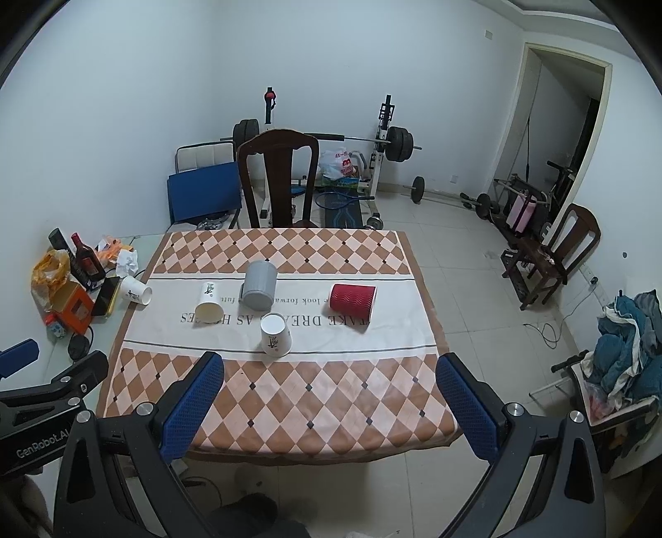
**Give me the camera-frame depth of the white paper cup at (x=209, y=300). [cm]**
That's 55.6 cm.

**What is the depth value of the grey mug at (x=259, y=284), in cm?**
About 59.2 cm.

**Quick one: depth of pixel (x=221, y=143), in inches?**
51.0 in from the camera.

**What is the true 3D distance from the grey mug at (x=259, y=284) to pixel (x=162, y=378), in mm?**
It's about 333 mm.

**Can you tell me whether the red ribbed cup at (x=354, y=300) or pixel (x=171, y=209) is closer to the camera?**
The red ribbed cup at (x=354, y=300).

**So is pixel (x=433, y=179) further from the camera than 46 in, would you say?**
Yes

